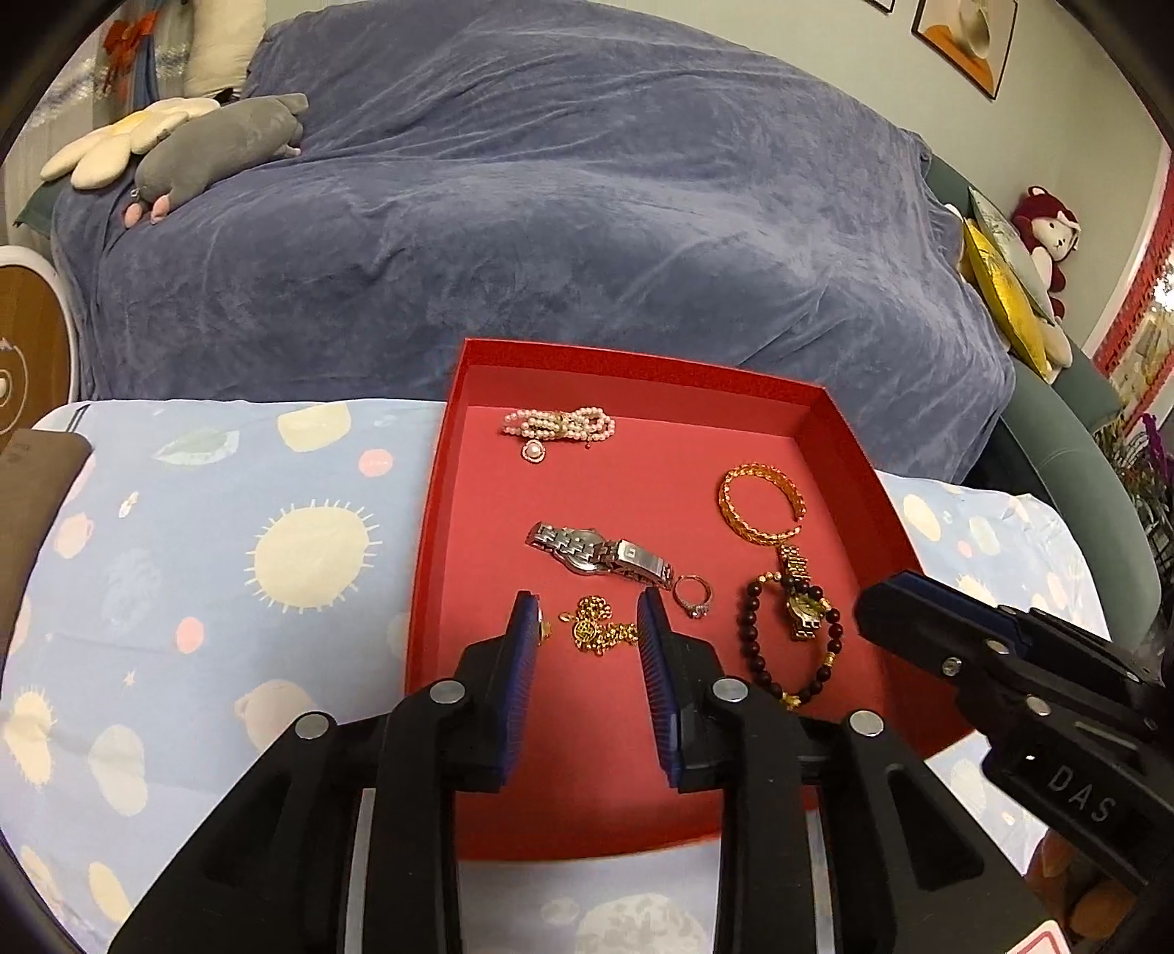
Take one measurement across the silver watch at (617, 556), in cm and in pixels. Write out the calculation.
Real size ≈ 7.1 cm
Opposite edges: (526, 541), (670, 565)
Size in the image = √((670 - 526)² + (565 - 541)²) = 146 px
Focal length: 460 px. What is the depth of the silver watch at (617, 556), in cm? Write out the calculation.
Distance from the camera = focal length · real size / size in the image = 460 · 7.1 / 146 = 22.4 cm
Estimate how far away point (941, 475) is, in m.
0.84
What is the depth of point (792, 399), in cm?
28.8
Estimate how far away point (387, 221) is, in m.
0.53
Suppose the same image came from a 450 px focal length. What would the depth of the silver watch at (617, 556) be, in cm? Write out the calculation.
Distance from the camera = focal length · real size / size in the image = 450 · 7.1 / 146 = 21.9 cm
